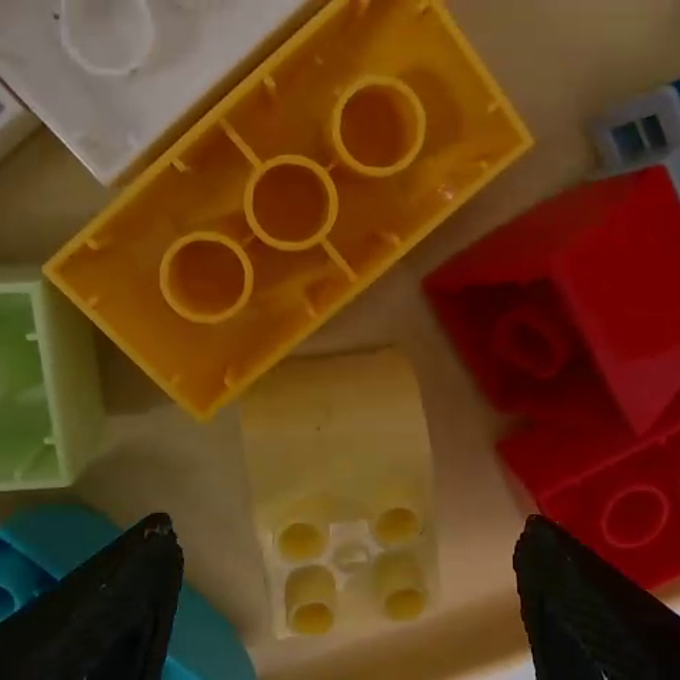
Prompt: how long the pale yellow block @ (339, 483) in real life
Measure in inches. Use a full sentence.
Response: The true length of the pale yellow block @ (339, 483), not its pixel size, is 2.0 in.

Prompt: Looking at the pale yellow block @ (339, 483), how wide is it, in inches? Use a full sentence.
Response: Width-wise, the pale yellow block @ (339, 483) comes in at 1.2 in.

